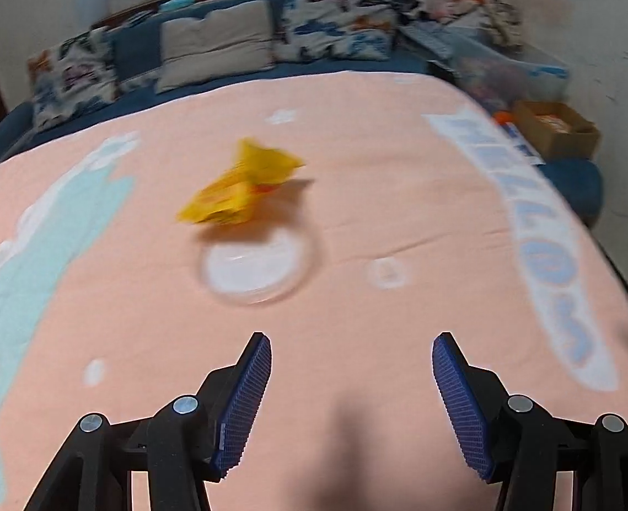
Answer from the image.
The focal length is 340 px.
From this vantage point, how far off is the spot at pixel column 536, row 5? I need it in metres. 0.816 m.
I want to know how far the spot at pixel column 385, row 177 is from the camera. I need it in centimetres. 31.5 cm.
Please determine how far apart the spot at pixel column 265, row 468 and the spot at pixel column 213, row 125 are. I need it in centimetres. 39.8 cm.
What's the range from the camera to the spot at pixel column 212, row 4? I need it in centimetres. 139.2 cm.
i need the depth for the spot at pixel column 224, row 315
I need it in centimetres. 23.0 cm.
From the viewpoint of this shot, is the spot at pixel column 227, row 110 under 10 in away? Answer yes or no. No.
